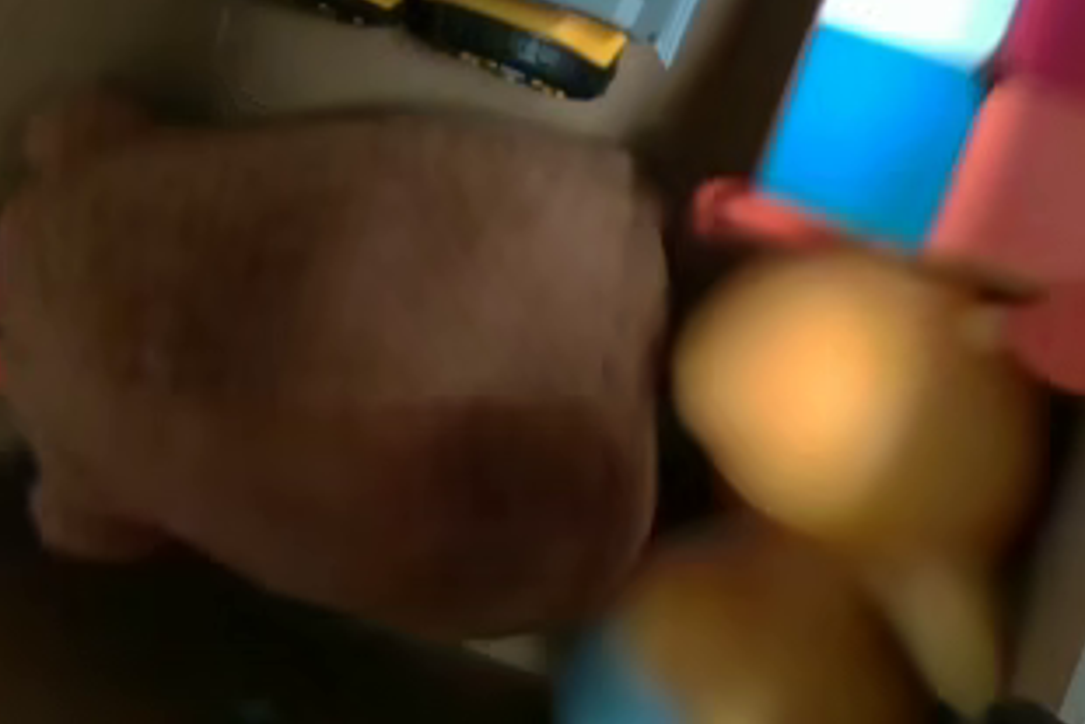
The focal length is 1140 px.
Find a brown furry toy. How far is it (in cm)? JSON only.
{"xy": [316, 313], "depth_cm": 14.2}
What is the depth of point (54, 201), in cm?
16.0
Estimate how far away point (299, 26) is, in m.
0.231
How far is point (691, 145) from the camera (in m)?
0.209
